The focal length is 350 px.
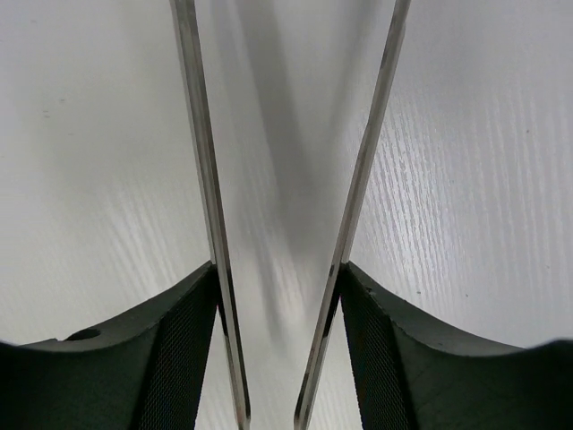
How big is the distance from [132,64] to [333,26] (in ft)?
0.303

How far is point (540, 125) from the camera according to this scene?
15.4 centimetres

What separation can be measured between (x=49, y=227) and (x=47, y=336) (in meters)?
0.069

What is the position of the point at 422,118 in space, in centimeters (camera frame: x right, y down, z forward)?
(6.1, -4.5, 15.7)

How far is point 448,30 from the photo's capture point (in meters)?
0.147

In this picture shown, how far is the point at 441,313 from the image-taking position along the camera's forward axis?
18.2cm

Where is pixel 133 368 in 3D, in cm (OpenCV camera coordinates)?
(-2.9, 2.8, 6.5)

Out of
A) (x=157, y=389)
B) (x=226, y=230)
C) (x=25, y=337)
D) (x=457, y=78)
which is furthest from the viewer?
(x=25, y=337)

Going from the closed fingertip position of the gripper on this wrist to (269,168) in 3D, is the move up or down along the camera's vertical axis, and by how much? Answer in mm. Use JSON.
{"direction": "up", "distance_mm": 44}

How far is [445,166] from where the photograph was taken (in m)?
0.162

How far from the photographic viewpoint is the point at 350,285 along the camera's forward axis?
0.128 meters

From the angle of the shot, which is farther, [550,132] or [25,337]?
[25,337]

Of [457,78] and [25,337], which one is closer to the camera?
[457,78]

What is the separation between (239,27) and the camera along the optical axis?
152mm

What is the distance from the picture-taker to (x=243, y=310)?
19.0cm

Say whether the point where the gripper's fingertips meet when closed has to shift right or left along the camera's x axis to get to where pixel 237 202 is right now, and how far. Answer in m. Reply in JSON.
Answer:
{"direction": "left", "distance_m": 0.020}

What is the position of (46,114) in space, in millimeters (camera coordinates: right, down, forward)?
(-117, -50, 168)

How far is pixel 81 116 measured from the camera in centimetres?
16.7

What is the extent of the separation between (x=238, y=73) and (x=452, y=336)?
0.135 metres

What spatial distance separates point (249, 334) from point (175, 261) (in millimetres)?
57

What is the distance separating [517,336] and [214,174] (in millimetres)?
178

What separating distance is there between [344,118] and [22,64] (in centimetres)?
15.2

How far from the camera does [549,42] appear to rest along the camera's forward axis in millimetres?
145

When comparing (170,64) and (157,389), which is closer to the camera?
(157,389)

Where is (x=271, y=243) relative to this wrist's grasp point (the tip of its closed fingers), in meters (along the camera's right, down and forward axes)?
(-0.004, -0.007, 0.030)

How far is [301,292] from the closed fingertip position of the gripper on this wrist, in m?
0.042

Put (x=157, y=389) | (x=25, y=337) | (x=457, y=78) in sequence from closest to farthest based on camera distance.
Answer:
(x=157, y=389) → (x=457, y=78) → (x=25, y=337)
